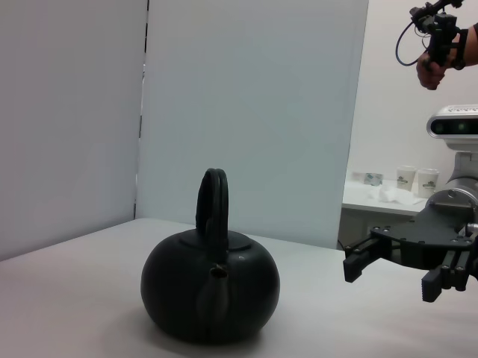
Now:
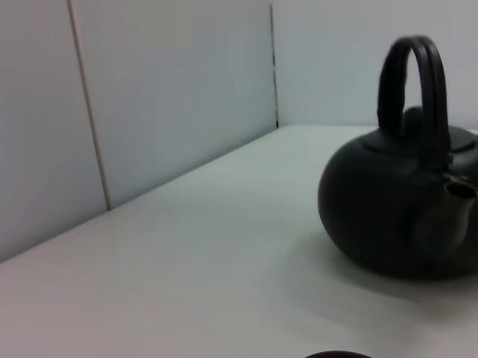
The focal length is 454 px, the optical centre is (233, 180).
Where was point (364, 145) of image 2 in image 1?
[179, 240]
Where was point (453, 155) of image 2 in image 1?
[230, 252]
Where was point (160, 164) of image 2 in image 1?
[13, 239]
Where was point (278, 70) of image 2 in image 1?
[141, 169]
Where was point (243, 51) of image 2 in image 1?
[110, 150]
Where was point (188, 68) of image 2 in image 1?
[56, 158]
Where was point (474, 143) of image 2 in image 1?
[250, 246]
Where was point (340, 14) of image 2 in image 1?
[195, 135]
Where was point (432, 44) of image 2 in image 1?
[224, 177]
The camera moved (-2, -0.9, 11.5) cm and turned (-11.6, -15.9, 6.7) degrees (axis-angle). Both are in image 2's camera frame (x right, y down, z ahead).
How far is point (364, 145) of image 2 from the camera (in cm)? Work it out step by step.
Same point in image 1: (179, 240)
Lens distortion: small
Corrected for the turn = (179, 240) rotated by (11.6, 15.9, -6.7) degrees = (308, 146)
Parallax in x = 308 - 364 = -56 px
Pixels from centre = 308 - 233 = 75 px
Depth = (focal length * move right - pixels from centre * move ahead) / parallax = (454 * (-2) - 75 * 11.5) / (-56) = (-908 - 862.5) / (-56) = -1770.5 / (-56) = 31.6 cm
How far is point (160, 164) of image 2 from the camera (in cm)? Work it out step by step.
Same point in image 1: (13, 239)
Lens distortion: small
Corrected for the turn = (13, 239) rotated by (11.6, 15.9, -6.7) degrees = (157, 161)
Parallax in x = 157 - 160 = -3 px, too small to triangulate
Depth by eye ~ 55.5 cm
